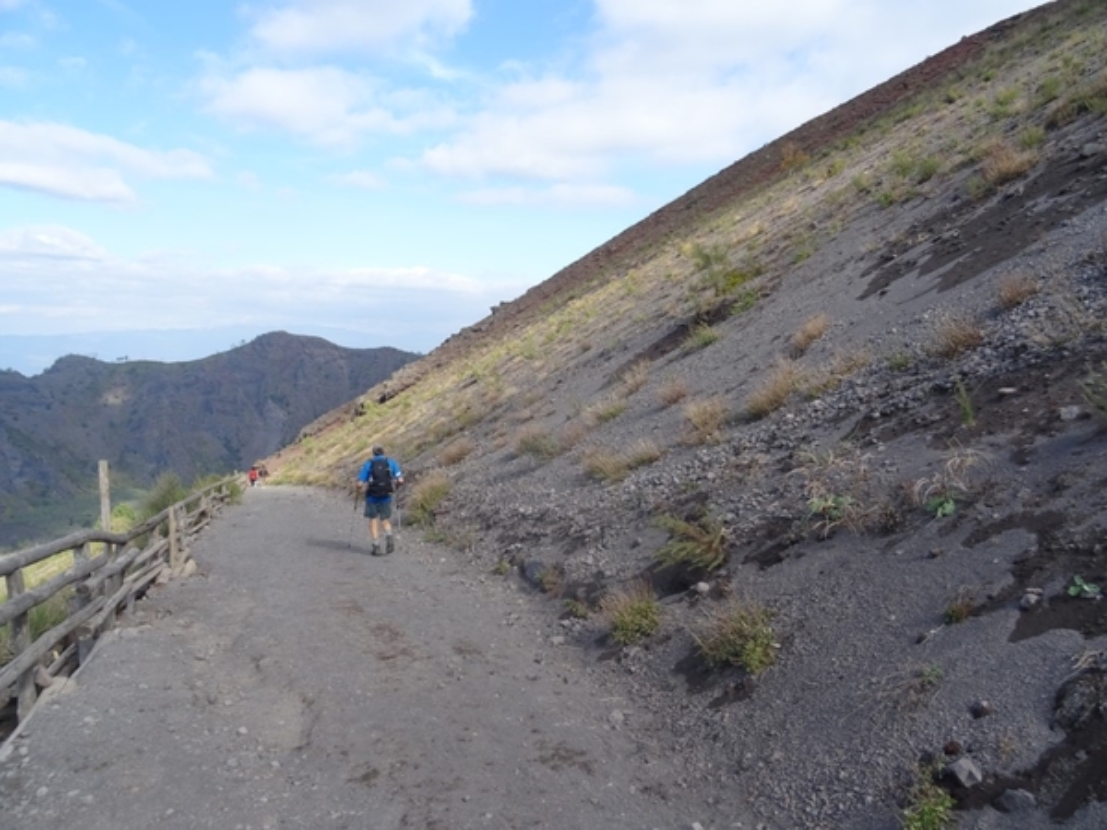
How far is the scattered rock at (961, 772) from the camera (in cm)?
397.7
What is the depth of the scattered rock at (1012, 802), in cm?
372.1
